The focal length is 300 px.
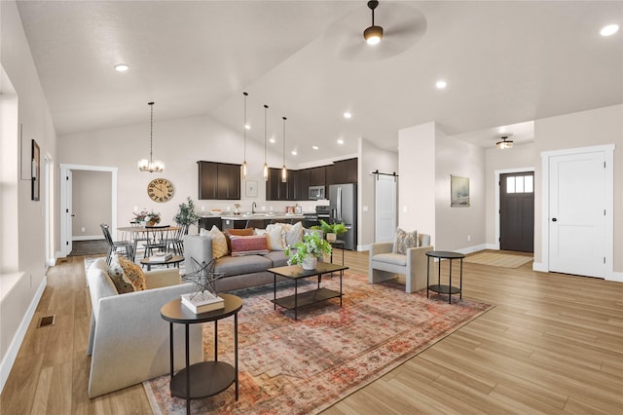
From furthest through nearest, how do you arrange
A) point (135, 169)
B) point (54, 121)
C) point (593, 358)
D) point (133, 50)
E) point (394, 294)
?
point (135, 169), point (54, 121), point (394, 294), point (133, 50), point (593, 358)

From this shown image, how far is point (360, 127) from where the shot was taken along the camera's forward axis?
7.11 metres

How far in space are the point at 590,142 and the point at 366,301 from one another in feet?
15.7

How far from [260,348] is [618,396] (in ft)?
8.19

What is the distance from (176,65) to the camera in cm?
413

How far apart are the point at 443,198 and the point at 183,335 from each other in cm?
572

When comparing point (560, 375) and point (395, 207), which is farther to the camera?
point (395, 207)

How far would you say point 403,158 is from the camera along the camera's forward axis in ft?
22.0

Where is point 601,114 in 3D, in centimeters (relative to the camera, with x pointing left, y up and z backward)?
(-474, 152, -497)

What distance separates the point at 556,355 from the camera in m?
2.50

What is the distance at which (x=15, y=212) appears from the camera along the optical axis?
104 inches

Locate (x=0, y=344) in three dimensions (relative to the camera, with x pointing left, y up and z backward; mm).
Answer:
(2173, -956, -2121)

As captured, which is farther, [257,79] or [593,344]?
[257,79]

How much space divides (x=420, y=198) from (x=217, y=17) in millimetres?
4938

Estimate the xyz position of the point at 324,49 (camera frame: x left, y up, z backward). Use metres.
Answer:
(-0.20, 2.38, -4.57)

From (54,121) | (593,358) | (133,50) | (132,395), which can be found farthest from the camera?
(54,121)

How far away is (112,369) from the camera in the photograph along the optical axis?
6.42 feet

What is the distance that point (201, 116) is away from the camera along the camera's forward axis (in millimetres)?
8656

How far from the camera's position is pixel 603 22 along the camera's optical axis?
334 centimetres

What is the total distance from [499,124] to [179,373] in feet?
21.1

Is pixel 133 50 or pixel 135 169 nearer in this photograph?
pixel 133 50

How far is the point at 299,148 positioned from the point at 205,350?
7.38 meters

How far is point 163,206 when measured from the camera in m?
7.95
